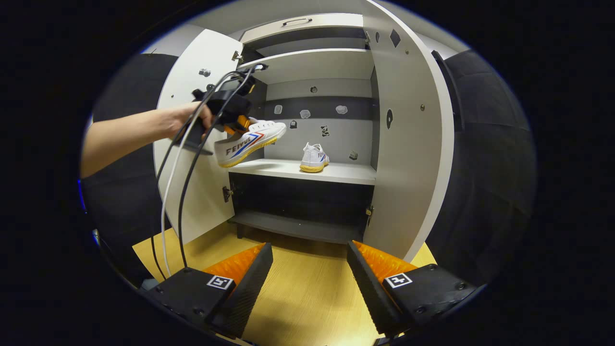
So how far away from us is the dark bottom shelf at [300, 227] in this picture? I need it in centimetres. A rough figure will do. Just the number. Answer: 47
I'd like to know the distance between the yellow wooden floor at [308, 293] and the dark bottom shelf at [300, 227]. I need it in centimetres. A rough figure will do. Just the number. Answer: 25
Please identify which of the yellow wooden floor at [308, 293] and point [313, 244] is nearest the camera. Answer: yellow wooden floor at [308, 293]
